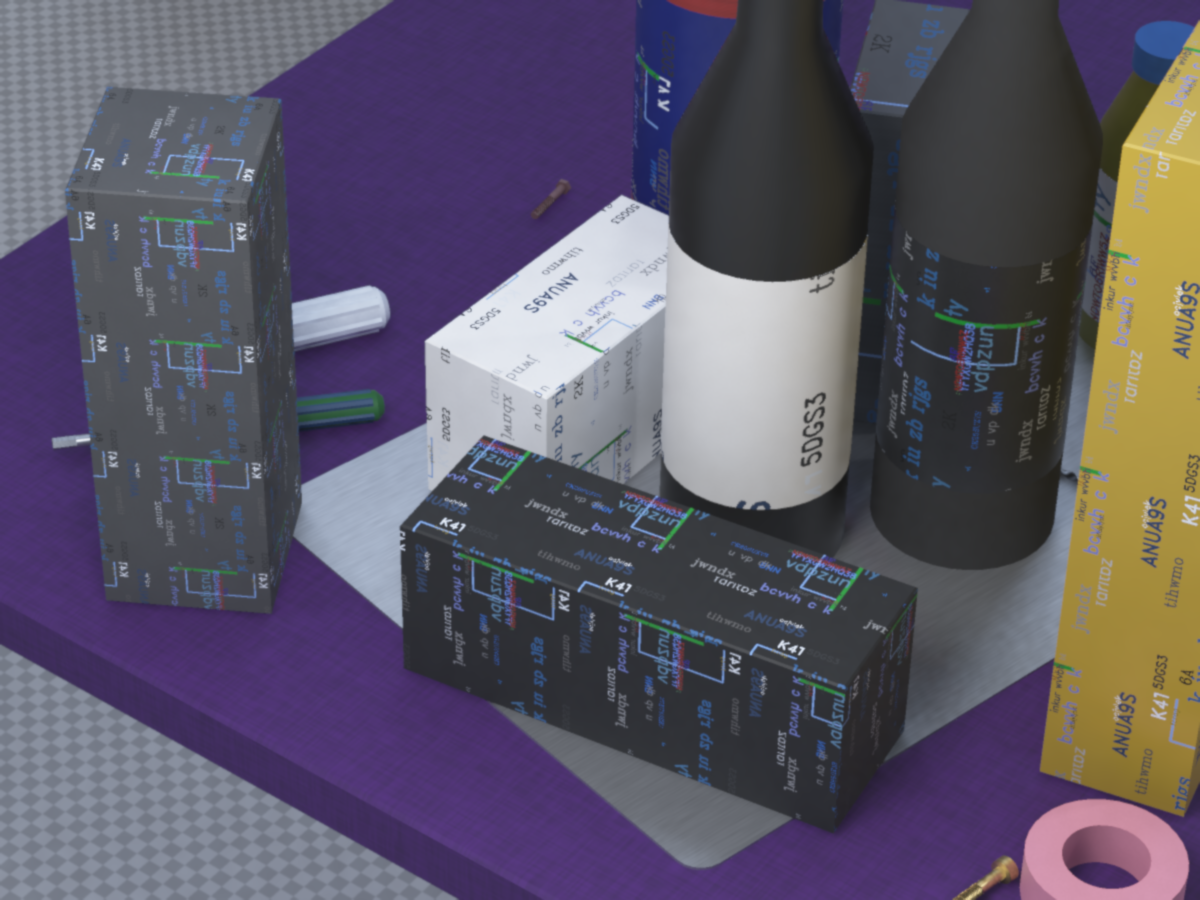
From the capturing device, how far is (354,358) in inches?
58.03

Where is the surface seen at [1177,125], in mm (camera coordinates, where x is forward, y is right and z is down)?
(1109, 189, -106)

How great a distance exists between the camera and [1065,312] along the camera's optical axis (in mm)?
1302

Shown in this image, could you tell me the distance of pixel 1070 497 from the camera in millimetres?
1405

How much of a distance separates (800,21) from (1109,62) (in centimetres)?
48.5

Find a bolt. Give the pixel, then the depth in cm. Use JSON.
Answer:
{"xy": [551, 198], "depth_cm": 156.4}

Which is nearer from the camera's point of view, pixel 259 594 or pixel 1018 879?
pixel 1018 879

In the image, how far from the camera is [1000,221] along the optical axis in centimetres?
126.1

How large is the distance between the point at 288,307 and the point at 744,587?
0.22m

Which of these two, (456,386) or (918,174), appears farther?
(456,386)

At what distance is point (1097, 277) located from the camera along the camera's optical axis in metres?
1.46

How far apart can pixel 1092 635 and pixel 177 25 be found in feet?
6.24

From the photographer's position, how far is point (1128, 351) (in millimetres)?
1147

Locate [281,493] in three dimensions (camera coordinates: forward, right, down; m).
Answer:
(1.341, -0.126, 0.017)

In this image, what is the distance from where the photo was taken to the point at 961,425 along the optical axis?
1.32 m

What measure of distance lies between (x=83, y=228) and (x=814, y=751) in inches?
12.83

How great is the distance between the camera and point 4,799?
2.24m

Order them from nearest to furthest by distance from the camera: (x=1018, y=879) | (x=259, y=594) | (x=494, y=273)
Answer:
(x=1018, y=879), (x=259, y=594), (x=494, y=273)
